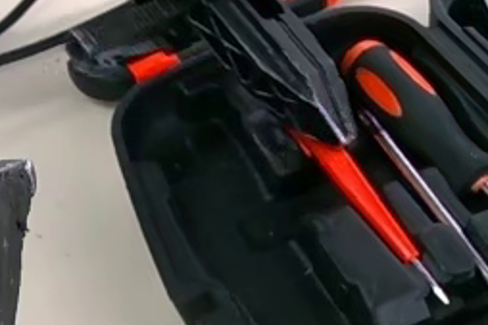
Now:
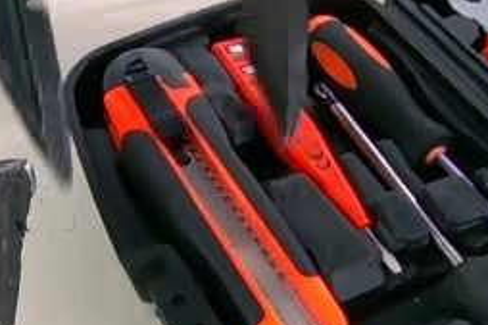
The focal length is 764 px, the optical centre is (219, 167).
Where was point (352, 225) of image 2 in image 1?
[397, 259]
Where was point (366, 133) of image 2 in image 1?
[411, 162]
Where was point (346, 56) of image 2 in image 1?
[391, 82]
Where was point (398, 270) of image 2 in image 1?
[446, 302]
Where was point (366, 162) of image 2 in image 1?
[412, 192]
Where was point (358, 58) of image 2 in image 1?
[402, 84]
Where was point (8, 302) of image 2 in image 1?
on the gripper
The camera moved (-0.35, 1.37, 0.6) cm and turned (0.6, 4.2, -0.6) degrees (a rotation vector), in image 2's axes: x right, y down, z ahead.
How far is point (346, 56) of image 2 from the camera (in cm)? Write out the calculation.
Same point in image 1: (391, 82)
Lens distortion: small
Corrected for the turn = (391, 82) rotated by (-0.6, -4.2, 0.6) degrees = (334, 93)
Disparity in y = 93 − 56 = 37 px
Pixels from centre = 93 − 167 = -74 px
Depth = (focal length × move down − pixels from centre × move ahead) ÷ disparity = (764 × 1.37 − (-74) × 0.6) ÷ 37 = (1046.68 − (-44.4)) ÷ 37 = 1091.08 ÷ 37 = 29.5 cm
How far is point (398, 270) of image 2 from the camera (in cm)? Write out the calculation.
Same point in image 1: (446, 302)
Lens distortion: small
Corrected for the turn = (446, 302) rotated by (-0.6, -4.2, 0.6) degrees = (385, 310)
Disparity in y = 310 − 270 = 40 px
Pixels from centre = 310 − 167 = 143 px
Depth = (focal length × move down − pixels from centre × move ahead) ÷ disparity = (764 × 1.37 − 143 × 0.6) ÷ 40 = (1046.68 − 85.8) ÷ 40 = 960.88 ÷ 40 = 24.0 cm
